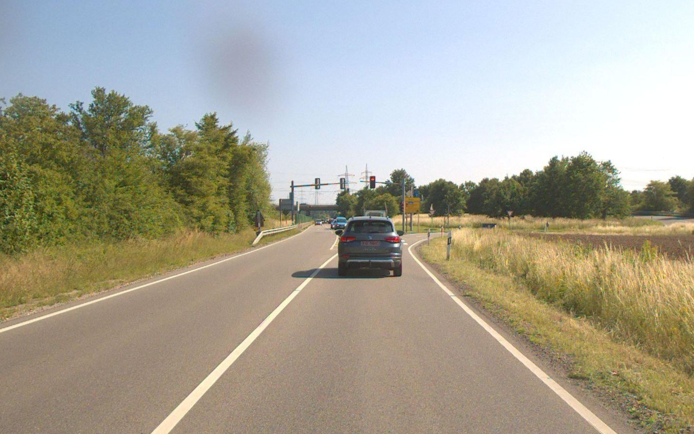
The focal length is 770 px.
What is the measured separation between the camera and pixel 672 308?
10.4 metres

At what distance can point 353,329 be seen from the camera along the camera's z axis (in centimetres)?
1087

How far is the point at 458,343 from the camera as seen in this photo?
9.65 meters

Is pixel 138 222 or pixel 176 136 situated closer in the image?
pixel 138 222

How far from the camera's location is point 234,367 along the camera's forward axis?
8.05 meters

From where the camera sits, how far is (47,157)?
2344 cm

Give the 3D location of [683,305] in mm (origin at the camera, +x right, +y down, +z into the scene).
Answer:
(4303, 1083, 9724)

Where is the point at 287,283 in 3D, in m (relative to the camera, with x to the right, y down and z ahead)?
(-1.43, 1.52, 18.58)

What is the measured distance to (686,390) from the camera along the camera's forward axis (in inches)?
286

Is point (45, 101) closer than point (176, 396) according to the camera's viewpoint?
No

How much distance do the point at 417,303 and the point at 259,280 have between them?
5974 mm

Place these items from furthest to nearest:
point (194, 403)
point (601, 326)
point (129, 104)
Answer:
point (129, 104), point (601, 326), point (194, 403)

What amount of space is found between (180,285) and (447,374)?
1139 cm

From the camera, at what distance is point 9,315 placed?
12.5m

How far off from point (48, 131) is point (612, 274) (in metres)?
19.5

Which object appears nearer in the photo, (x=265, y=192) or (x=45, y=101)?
(x=45, y=101)

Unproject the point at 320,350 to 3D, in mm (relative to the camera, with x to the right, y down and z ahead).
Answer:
(-310, 1494, 9117)

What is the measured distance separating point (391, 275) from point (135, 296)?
8.29m

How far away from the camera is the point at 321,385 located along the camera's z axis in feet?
23.5

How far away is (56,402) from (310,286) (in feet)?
38.1

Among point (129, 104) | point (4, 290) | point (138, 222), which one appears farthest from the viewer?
point (129, 104)

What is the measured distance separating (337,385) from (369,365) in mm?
1206

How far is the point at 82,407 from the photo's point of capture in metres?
6.43
